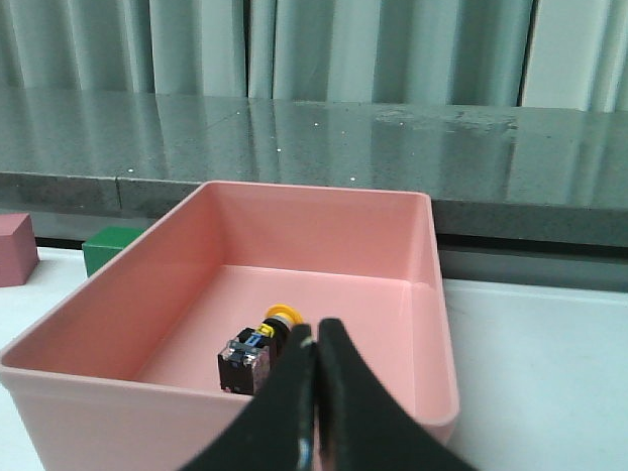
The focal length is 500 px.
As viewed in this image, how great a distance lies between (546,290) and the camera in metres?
0.530

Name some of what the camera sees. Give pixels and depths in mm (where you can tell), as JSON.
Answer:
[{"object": "button", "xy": [255, 349], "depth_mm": 365}, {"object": "pink bin", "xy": [427, 295]}]

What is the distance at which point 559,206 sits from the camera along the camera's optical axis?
50.0 centimetres

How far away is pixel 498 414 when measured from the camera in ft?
1.211

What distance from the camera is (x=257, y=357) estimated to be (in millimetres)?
358

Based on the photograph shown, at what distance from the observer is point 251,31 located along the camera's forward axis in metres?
1.066

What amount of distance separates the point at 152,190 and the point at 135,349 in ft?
0.722

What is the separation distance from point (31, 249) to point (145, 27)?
0.738 metres

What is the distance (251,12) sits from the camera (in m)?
1.052

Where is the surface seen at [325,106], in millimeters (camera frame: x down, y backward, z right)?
(-267, -1021, 24)

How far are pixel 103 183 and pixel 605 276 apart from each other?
553 millimetres

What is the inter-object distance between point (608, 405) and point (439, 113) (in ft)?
2.298

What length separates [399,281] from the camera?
0.538 meters

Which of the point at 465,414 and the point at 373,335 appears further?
the point at 373,335

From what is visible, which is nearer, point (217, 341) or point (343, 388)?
point (343, 388)

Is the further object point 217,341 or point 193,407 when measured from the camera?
point 217,341

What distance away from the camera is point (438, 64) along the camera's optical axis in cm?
103.5

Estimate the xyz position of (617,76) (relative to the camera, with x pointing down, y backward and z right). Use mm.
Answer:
(-314, -980, 597)
